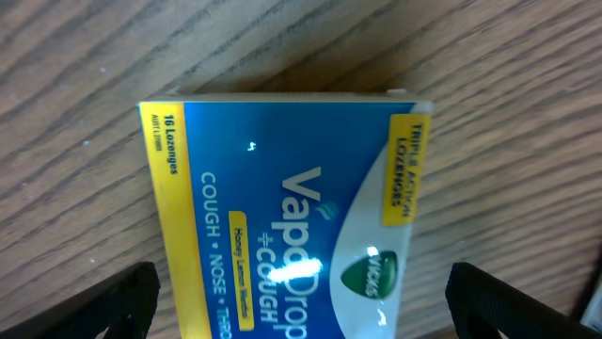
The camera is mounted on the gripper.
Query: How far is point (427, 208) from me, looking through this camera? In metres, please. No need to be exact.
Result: 0.13 metres, roughly.
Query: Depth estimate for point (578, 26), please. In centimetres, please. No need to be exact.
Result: It's roughly 10 centimetres from the lens.
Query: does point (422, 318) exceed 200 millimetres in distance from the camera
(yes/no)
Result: No
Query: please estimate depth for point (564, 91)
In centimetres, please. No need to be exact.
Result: It's roughly 11 centimetres from the lens.
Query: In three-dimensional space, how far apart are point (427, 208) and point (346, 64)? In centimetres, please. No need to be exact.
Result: About 7 centimetres apart.
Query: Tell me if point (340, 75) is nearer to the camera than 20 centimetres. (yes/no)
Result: Yes
